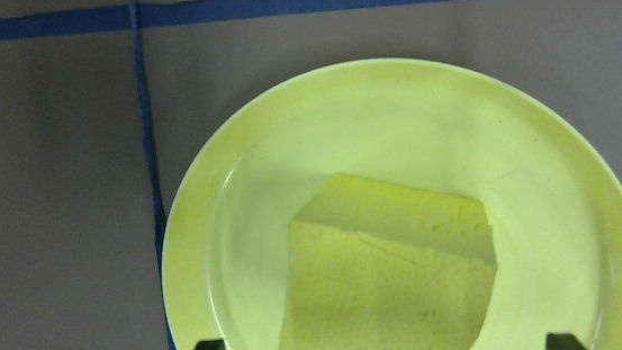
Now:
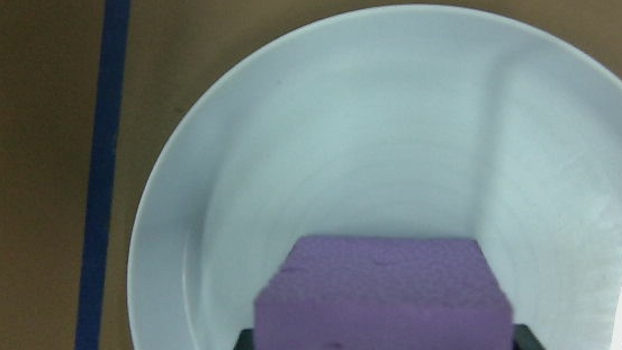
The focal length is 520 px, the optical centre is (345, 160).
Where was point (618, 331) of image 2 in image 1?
out of view
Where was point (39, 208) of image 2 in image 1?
out of view
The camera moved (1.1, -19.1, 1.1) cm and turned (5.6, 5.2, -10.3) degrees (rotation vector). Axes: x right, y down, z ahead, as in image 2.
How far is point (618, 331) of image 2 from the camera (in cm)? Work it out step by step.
Match in image 1: out of view, so can't triangulate
Estimated depth ≈ 17.8 cm
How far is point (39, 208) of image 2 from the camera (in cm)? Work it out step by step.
Match in image 1: out of view, so can't triangulate
Estimated depth ≈ 20.4 cm
